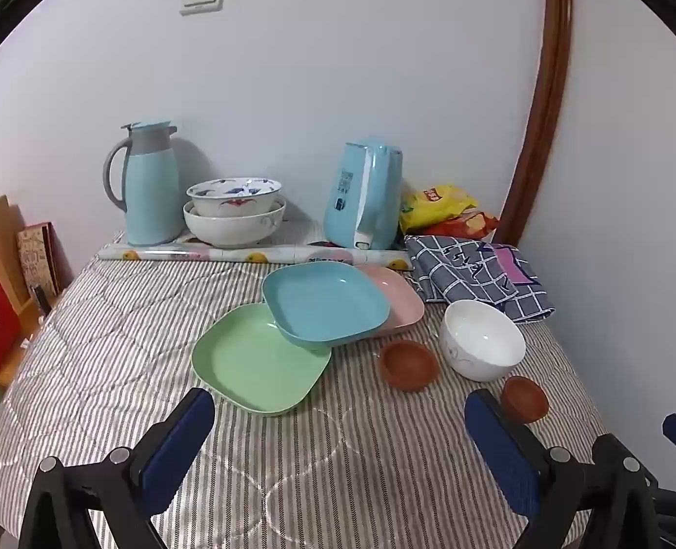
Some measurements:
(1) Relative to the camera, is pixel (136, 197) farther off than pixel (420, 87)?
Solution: No.
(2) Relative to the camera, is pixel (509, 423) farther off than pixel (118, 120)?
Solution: No.
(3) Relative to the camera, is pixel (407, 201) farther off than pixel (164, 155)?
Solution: Yes.
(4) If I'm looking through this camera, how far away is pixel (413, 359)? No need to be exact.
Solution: That's 35cm.
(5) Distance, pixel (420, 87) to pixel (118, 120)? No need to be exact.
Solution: Around 67cm.
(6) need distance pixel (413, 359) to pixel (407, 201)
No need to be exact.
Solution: Straight line: 39cm.
